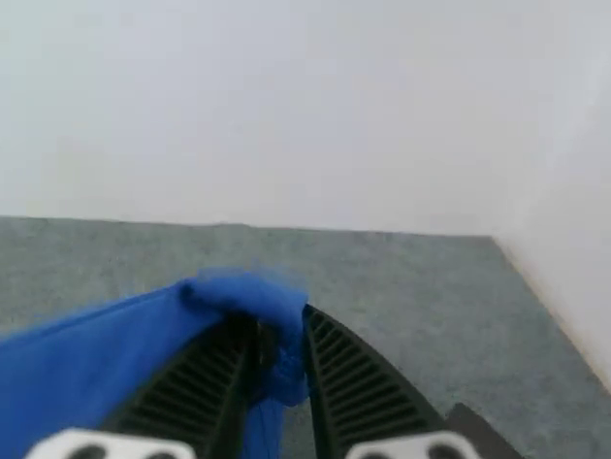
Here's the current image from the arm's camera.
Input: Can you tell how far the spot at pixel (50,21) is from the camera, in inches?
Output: 15.7 in
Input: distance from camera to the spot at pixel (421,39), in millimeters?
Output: 468 mm
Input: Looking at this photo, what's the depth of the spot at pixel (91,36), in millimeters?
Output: 412 mm
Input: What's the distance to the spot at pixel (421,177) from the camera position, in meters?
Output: 0.588 m
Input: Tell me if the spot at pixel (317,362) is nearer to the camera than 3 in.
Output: No
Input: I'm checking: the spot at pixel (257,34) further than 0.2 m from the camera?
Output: Yes
